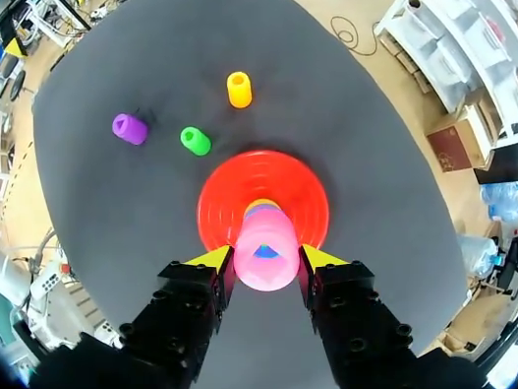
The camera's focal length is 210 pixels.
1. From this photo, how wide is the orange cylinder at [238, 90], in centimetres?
3.0 cm.
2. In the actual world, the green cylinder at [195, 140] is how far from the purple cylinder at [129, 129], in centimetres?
10.4 cm.
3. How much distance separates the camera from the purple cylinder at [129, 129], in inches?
8.9 in.
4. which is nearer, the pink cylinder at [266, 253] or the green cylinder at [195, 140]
The pink cylinder.
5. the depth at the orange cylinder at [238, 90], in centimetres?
24.5 cm.
